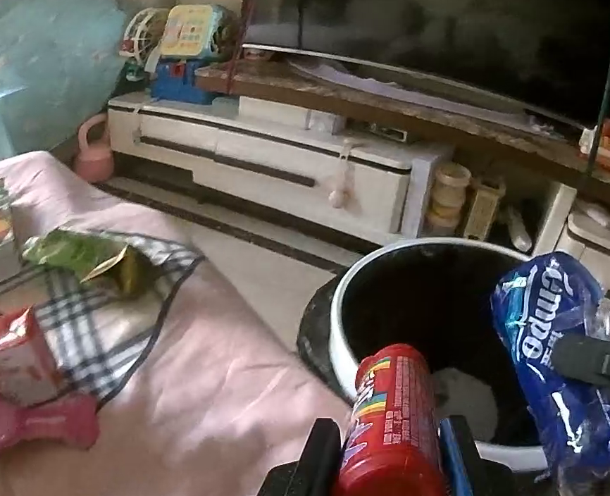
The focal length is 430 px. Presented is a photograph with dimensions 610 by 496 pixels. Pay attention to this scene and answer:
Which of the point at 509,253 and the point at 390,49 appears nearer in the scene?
the point at 509,253

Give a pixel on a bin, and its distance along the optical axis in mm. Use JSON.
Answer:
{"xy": [337, 307], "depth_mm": 265}

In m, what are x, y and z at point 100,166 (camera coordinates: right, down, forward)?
(-0.801, -0.337, 1.547)

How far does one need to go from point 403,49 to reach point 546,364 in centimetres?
115.1

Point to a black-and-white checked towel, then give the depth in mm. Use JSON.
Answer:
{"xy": [125, 314], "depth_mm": 281}

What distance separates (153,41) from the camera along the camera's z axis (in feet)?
4.728

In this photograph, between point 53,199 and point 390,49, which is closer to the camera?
point 53,199

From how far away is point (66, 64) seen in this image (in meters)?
1.335

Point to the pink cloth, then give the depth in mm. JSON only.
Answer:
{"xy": [210, 420], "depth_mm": 217}

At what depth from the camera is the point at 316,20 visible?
1213 mm

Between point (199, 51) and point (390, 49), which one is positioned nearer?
point (390, 49)

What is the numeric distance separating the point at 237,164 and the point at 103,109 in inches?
26.98

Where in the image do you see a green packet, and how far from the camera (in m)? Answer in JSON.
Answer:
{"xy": [83, 258], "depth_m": 0.298}

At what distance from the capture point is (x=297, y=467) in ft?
0.303

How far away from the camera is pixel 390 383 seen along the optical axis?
4.79 inches

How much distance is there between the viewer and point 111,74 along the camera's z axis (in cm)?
145.9

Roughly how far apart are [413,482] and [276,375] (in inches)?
6.25

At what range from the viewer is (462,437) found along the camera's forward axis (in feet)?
0.317

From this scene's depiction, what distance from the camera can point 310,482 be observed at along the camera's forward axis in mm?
86

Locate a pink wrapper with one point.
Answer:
(13,427)

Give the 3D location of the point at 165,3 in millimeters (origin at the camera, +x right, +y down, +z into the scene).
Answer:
(-618, -1030, 1556)

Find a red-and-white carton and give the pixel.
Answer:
[2,367]

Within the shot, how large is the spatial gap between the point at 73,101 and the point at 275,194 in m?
0.890
